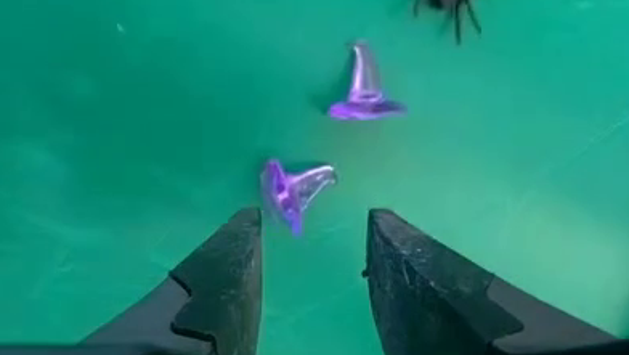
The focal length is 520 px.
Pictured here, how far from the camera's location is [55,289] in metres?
0.14

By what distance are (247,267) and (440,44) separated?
11.0 cm

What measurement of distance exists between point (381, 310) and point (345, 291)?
80 millimetres

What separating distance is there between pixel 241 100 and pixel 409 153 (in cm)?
5.8

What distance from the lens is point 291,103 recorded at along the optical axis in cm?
15.0

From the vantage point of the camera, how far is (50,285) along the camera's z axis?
0.456ft

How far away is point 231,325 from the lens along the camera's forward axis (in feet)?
0.22

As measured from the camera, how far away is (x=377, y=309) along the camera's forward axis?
3.93 inches

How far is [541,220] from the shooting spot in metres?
0.20

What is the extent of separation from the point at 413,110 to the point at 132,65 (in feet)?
0.28

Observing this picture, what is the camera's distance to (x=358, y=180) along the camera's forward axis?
0.544ft

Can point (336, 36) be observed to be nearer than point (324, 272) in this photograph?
Yes

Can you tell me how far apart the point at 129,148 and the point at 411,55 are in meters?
0.09

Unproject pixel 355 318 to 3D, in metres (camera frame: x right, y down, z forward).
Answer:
(0.013, 0.048, 0.182)

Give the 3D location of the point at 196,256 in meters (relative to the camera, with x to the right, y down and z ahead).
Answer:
(-0.019, 0.012, 0.082)

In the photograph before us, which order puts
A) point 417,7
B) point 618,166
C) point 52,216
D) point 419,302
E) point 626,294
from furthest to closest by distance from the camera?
point 626,294 → point 618,166 → point 417,7 → point 52,216 → point 419,302

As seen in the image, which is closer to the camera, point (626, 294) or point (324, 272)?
point (324, 272)

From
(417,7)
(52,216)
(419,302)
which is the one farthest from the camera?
(417,7)

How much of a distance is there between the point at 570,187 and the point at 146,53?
159 millimetres

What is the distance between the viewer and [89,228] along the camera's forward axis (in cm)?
13.9

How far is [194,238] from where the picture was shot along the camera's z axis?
0.15 m

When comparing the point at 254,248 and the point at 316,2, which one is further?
the point at 316,2

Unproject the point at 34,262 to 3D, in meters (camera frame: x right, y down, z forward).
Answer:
(-0.075, 0.023, 0.136)
